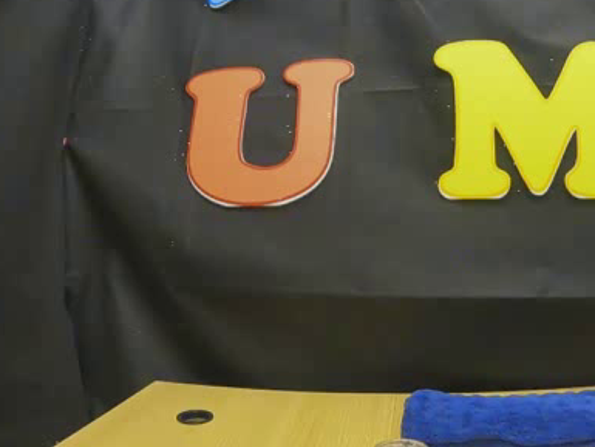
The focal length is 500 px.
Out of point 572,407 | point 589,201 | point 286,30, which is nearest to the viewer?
point 572,407

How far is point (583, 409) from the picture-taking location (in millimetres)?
492

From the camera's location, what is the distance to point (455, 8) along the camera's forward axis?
2.316 ft

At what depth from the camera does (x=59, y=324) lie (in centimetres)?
81.5

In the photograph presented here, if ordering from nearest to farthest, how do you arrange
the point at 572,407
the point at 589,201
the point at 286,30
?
the point at 572,407 < the point at 589,201 < the point at 286,30

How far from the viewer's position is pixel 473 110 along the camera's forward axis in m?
0.678

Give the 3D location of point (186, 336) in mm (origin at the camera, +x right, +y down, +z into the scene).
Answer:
(-190, 209, 794)

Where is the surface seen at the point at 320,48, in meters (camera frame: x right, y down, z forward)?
(0.030, -0.331, 0.779)

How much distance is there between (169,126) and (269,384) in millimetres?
524

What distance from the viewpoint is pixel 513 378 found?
64.5cm

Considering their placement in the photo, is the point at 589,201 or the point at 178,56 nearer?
the point at 589,201

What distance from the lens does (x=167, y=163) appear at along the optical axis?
0.829 m

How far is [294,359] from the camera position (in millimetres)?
739

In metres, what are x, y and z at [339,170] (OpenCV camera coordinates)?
(0.061, -0.090, 0.740)

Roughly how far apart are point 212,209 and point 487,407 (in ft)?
1.749

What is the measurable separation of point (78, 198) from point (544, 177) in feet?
2.572

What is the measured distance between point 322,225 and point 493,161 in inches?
10.77

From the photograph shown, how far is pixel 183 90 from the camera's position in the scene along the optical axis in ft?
2.775

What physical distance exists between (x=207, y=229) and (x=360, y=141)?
28.7cm

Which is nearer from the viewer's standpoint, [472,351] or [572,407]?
[572,407]

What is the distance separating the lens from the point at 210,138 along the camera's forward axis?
807 mm

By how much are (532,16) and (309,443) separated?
0.777 metres

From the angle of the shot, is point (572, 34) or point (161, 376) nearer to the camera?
point (572, 34)
